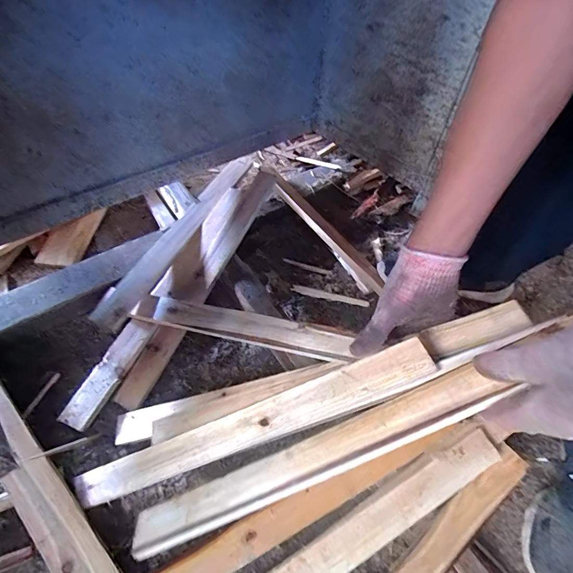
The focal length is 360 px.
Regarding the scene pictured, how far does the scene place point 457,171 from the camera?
344 mm

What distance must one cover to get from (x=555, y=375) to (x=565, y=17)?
25.7 centimetres

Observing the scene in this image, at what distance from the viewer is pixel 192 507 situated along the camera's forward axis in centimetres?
37.4

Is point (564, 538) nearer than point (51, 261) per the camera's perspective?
Yes

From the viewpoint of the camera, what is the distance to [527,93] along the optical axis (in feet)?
0.934

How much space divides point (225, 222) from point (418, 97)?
407 millimetres

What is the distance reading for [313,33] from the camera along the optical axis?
0.696 metres

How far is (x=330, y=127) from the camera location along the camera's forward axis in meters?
0.815

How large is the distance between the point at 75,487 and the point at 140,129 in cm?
52.4

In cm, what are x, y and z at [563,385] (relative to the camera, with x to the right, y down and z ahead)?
(21.0, 7.5, 27.5)

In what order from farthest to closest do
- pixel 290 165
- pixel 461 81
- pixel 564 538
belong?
pixel 290 165, pixel 461 81, pixel 564 538

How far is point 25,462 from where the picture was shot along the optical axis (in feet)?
1.474

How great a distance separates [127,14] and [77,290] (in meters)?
0.409

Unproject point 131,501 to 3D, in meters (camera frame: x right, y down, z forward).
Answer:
(-0.202, 0.281, 0.473)

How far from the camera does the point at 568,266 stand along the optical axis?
2.649 feet

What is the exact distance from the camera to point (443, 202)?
36.3 cm

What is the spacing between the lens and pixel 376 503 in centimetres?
43.4

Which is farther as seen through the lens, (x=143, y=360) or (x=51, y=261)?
(x=51, y=261)

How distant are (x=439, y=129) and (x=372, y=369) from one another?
1.524 feet

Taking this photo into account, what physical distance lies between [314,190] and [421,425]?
64.5 centimetres

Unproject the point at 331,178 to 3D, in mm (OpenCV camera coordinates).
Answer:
(109, -264, 891)

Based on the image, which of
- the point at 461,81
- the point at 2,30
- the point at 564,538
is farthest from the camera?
the point at 461,81

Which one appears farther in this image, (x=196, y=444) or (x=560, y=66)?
(x=196, y=444)
